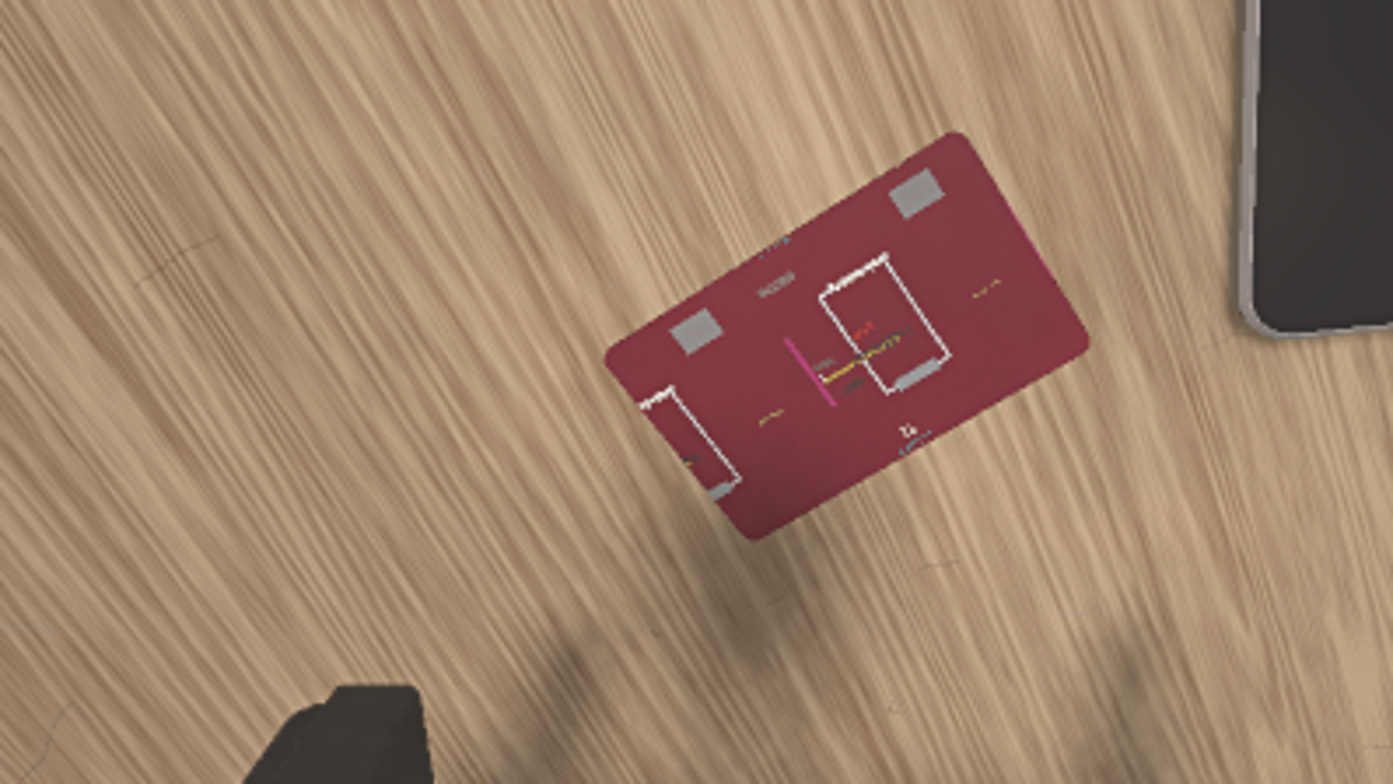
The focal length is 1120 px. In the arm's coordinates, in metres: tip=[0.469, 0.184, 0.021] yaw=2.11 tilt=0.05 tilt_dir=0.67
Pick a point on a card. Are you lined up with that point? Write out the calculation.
Card: at (852, 341)
Going straight down, the gripper lands at: (896, 329)
Error right in the image ≈ -0.009 m
Error up in the image ≈ -0.003 m
Image right, in the arm's axes = (cos(yaw), sin(yaw)) = (cos(2.11), sin(2.11)) = (-0.513, 0.858)
Image up, in the arm's axes = (-sin(yaw), cos(yaw)) = (-0.858, -0.513)
Move = error right × image right + error up × image up = -0.009 × (-0.513, 0.858) + (-0.003) × (-0.858, -0.513) = (0.007, -0.006) m
New position = tip + move = (0.469, 0.184) + (0.007, -0.006) = (0.476, 0.178) m
Length of the move = √(0.007² + (-0.006)²) = 0.009 m
Lined up (within 0.02 m)? 0.009 < 0.02, so yes
